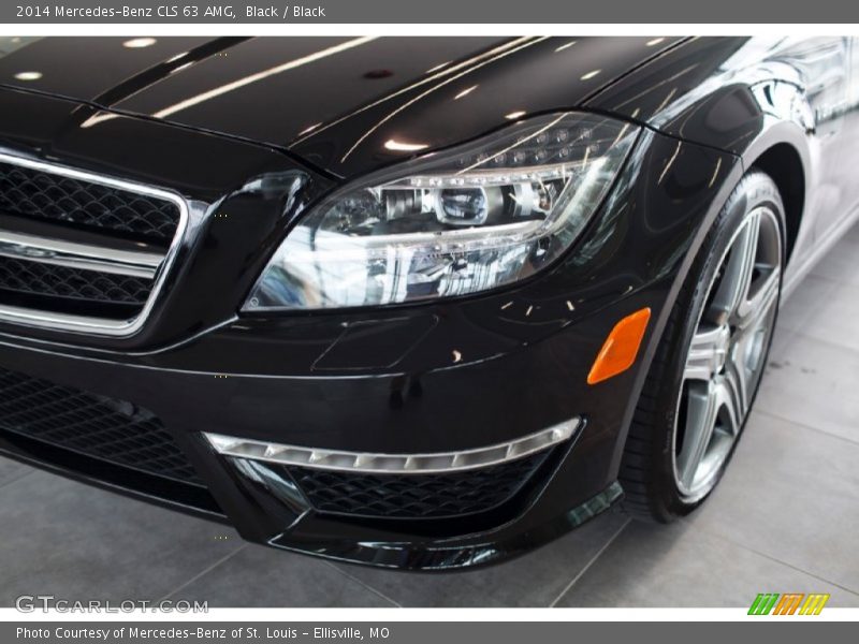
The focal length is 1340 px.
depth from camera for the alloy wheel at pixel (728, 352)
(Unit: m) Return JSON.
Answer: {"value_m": 2.305}
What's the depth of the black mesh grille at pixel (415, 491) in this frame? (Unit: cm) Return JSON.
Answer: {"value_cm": 189.5}
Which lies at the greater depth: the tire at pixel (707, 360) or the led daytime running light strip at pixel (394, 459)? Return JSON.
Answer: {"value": "tire"}
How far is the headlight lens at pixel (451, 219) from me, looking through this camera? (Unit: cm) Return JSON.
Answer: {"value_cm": 180.7}
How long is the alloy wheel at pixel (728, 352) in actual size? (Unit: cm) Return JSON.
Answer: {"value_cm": 51.5}
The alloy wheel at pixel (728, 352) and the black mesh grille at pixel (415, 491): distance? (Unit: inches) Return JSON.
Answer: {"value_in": 27.5}
